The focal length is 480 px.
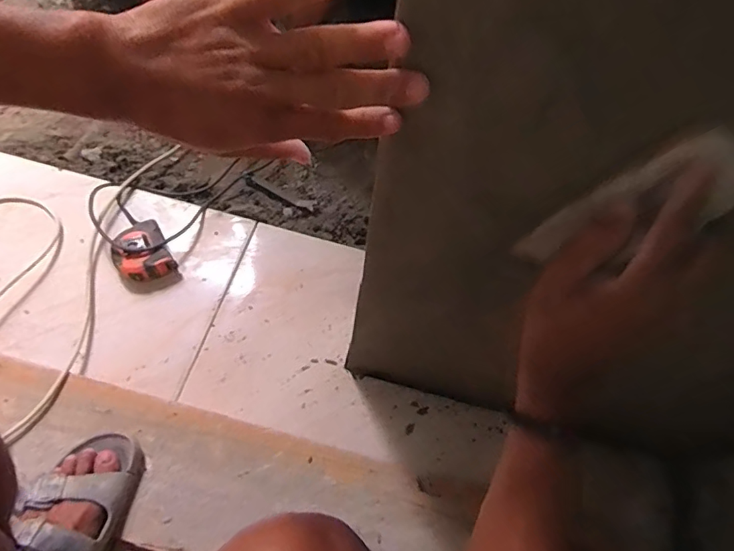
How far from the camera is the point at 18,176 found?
2.805ft

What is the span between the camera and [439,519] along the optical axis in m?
0.625

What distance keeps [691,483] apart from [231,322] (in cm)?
69.6

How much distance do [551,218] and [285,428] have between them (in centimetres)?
50.4

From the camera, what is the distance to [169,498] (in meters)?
0.621

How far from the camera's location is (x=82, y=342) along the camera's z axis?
0.713 m

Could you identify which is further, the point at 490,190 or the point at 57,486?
the point at 57,486

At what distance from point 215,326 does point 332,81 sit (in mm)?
568

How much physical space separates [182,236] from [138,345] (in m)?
0.190

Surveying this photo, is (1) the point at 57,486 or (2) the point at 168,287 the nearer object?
(1) the point at 57,486

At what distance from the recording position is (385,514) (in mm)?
627

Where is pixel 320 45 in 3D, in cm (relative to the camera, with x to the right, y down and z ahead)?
(-2.3, -11.4, 24.0)

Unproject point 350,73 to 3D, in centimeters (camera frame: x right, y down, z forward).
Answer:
(-0.9, -10.5, 25.0)

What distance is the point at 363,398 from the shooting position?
2.340ft

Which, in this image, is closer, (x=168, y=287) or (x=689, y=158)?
(x=689, y=158)

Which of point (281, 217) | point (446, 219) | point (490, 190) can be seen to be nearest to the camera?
point (490, 190)

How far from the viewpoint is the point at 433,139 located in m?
0.301

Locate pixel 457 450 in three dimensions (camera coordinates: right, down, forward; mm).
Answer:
(128, 247, 682)

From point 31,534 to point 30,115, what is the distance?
783 mm

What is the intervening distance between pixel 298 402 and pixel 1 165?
0.697 meters

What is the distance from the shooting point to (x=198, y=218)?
823 millimetres

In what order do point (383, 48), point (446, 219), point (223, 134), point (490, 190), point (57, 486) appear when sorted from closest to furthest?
point (383, 48) < point (223, 134) < point (490, 190) < point (446, 219) < point (57, 486)

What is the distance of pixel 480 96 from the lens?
266mm
